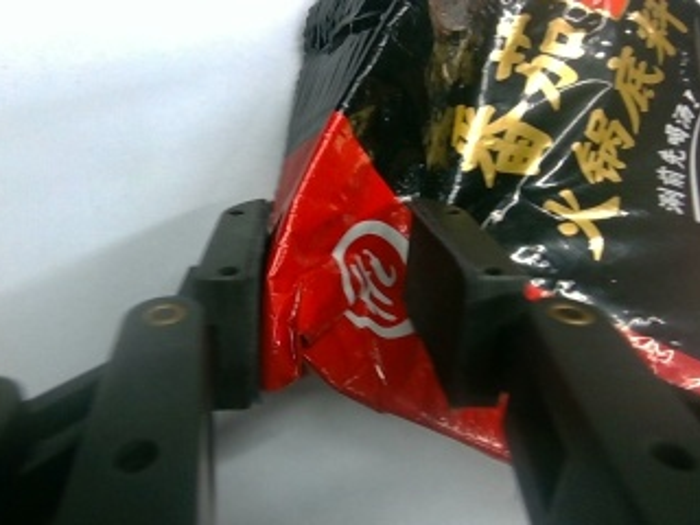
Find the black-and-red hotpot-base packet and give the pixel. If something is missing from the image, reply 'n/a'.
(x=528, y=132)
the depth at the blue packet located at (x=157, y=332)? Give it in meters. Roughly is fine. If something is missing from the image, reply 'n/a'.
n/a
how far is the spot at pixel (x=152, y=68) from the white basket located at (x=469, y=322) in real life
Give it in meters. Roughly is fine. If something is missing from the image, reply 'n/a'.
n/a
